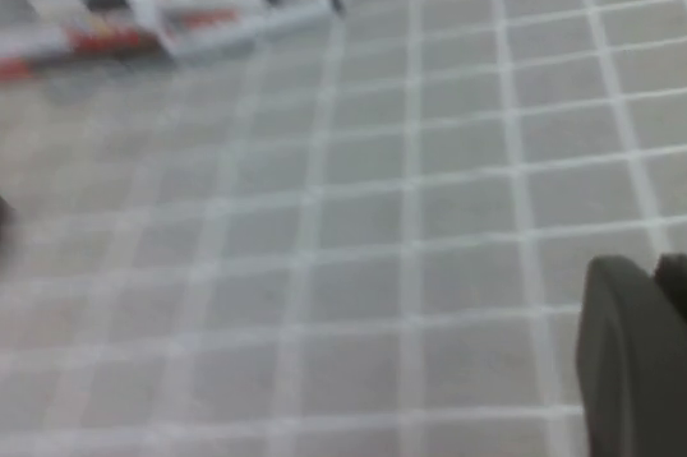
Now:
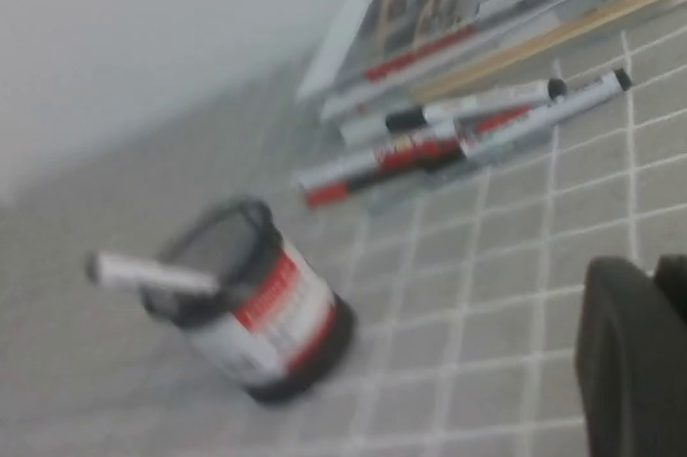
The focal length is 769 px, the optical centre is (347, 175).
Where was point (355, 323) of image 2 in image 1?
[7, 222]
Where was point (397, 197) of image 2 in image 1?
[85, 86]
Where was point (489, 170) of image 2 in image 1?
[190, 73]
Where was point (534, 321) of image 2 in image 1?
[205, 232]
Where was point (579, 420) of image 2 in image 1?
[229, 335]
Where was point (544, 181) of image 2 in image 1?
[243, 92]
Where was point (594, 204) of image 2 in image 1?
[287, 122]
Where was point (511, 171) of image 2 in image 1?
[212, 77]
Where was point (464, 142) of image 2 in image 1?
[167, 37]
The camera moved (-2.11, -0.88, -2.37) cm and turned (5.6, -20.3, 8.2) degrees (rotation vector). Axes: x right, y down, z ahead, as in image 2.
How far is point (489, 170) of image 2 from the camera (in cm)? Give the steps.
In image 1: (190, 73)
Lens distortion: small
With the camera's turn undone = (190, 73) rotated by (-5.6, 20.3, -8.2) degrees = (458, 153)
Disparity in x = 458 - 489 = -31 px
Pixels from centre = 458 - 347 = 111 px
Depth = (focal length * move right - pixels from centre * move ahead) / disparity = (769 * (-2.11) - 111 * (-2.37)) / (-31) = (-1622.59 - (-263.07)) / (-31) = -1359.52 / (-31) = 43.9 cm
